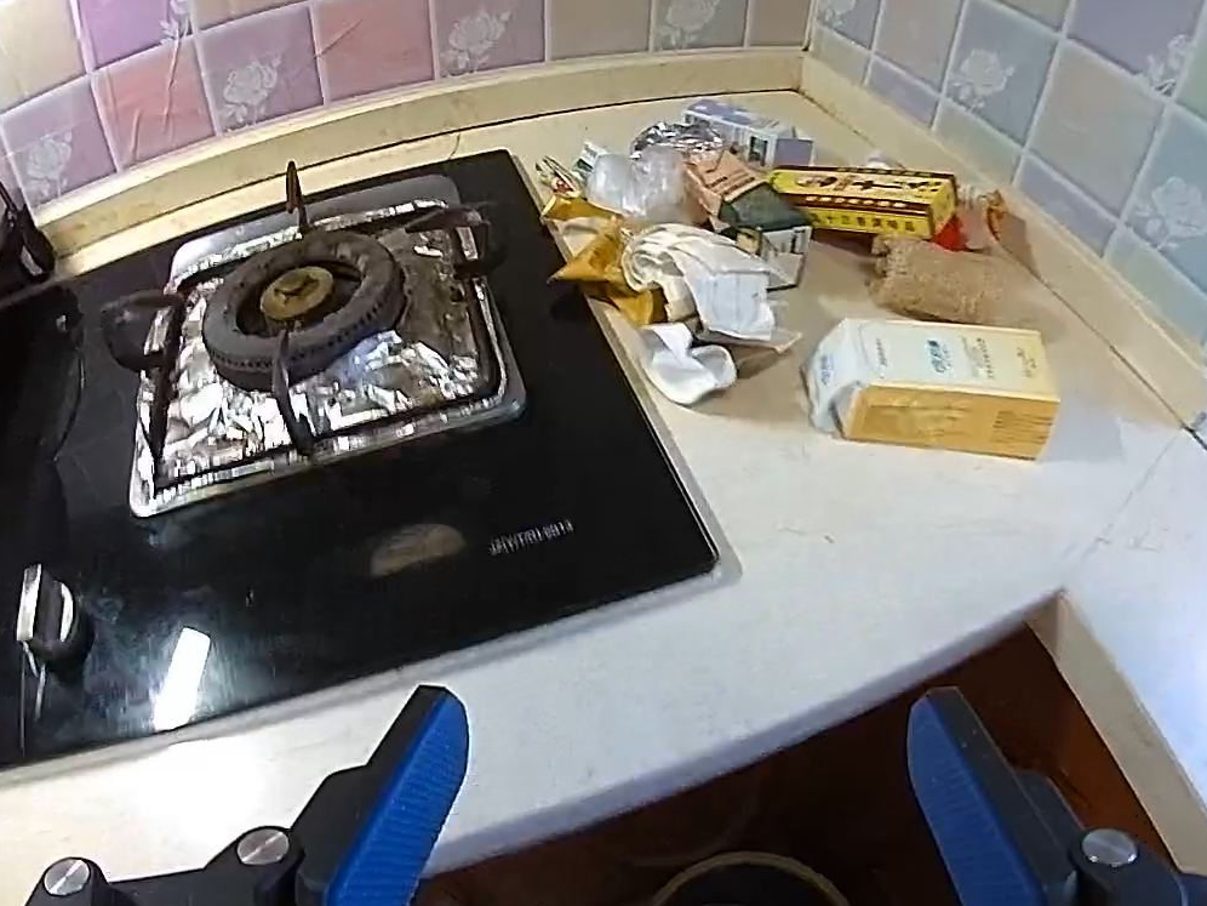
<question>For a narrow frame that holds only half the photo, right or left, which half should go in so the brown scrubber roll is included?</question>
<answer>right</answer>
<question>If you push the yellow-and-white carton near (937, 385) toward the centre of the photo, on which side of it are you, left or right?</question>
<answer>right</answer>
